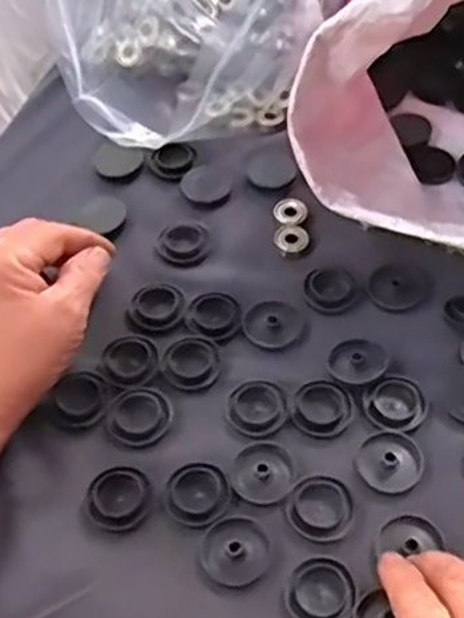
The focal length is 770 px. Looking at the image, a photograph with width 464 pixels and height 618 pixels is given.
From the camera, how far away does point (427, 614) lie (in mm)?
297

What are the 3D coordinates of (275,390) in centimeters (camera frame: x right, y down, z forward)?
(2.4, 4.4, 41.6)

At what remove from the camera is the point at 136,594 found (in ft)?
1.173

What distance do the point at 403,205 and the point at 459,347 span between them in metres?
0.098

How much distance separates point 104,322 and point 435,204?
0.221 meters

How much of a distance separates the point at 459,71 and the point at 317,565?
1.273 feet

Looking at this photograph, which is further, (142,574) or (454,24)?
(454,24)

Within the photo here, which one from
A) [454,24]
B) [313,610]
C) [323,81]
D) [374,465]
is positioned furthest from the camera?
[454,24]

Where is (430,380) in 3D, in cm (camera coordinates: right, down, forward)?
(10.9, 4.0, 41.6)

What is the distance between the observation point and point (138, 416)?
413 mm

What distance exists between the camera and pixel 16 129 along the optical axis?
0.559 meters

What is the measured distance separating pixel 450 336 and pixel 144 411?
0.582 feet

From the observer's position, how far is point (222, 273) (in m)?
0.469

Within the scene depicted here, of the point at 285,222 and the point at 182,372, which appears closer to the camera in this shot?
the point at 182,372

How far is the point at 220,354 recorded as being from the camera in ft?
1.422

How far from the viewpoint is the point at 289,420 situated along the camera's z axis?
0.406m

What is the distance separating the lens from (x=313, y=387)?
16.35 inches

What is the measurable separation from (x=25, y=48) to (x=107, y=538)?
24.80 inches

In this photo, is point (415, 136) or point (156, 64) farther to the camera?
point (156, 64)

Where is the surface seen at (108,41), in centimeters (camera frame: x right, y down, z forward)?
(-9.2, -20.0, 58.5)

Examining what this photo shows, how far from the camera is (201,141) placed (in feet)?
1.795

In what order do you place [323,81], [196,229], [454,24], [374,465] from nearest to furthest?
[374,465] < [323,81] < [196,229] < [454,24]

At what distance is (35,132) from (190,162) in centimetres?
11.9
